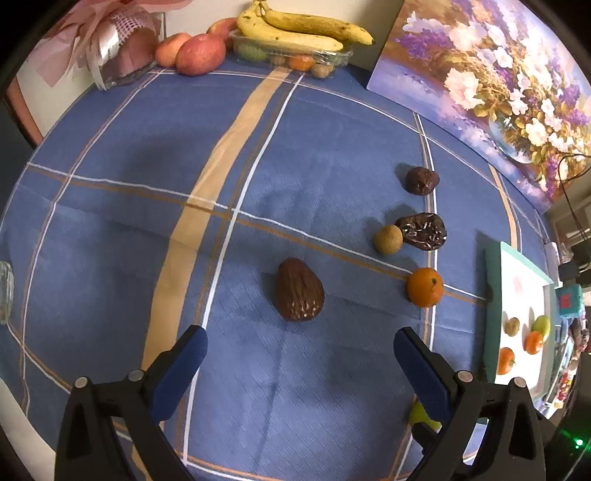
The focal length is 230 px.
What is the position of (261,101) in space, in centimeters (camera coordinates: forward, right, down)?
(22.3, -4.5, -19.2)

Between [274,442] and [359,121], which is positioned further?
[359,121]

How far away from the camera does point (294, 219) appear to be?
188 millimetres

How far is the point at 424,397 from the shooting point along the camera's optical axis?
0.233ft

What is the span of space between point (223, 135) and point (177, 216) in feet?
0.327

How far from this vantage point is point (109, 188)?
0.530ft

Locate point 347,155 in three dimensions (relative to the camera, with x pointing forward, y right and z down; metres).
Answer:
(0.220, 0.052, -0.112)

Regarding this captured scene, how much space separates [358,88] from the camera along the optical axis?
27.7 cm

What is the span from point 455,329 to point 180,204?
29.6cm

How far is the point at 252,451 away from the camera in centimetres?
12.9

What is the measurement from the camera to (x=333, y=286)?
0.179 m

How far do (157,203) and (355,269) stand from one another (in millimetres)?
183

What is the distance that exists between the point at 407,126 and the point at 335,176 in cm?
17.8

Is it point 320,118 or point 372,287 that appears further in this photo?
point 320,118

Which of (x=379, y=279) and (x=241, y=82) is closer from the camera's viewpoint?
(x=379, y=279)

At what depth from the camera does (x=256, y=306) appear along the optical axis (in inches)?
6.43

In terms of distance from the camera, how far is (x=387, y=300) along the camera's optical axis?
18.4cm

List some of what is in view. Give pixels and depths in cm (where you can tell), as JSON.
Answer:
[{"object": "brown walnut-like fruit", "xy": [298, 289], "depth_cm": 14.7}, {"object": "pink gift wrap", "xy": [110, 44]}, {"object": "orange", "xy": [424, 288], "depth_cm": 16.9}, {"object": "small tan fruit", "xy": [387, 239], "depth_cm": 18.1}, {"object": "flower painting", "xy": [491, 74]}]
